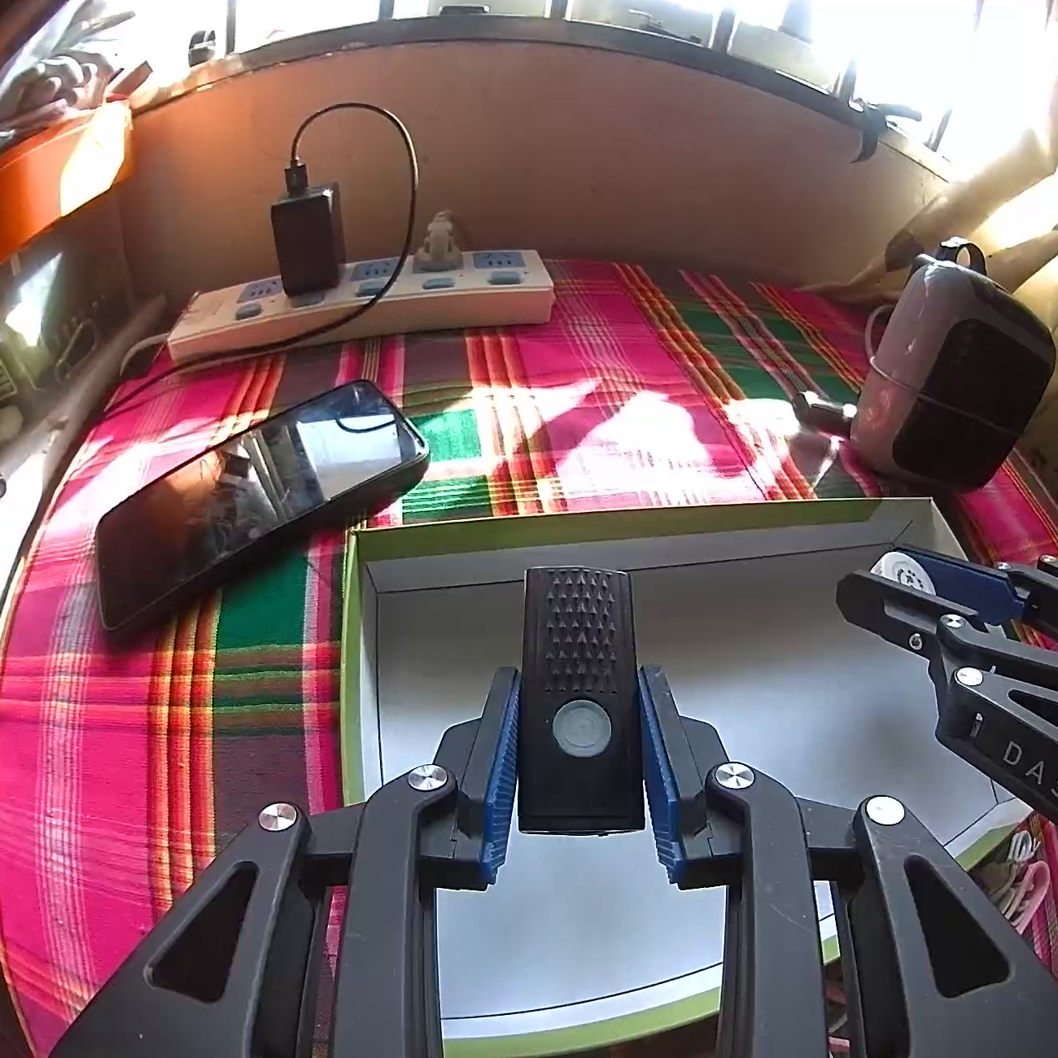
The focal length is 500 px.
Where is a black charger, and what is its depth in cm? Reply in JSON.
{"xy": [308, 240], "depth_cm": 22.0}
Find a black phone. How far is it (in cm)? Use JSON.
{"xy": [260, 496], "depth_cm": 17.3}
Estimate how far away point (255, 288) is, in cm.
25.4
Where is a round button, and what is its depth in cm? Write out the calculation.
Location: (581, 730)
Endpoints: (552, 728), (611, 728)
Apparent size = 611 - 552 = 59 px
Physical size ≈ 1.3 cm
Distance = focal length × physical size / apparent size = 500 × 1.3 / 59 = 11.0 cm
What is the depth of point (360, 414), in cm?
20.7
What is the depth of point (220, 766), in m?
0.12
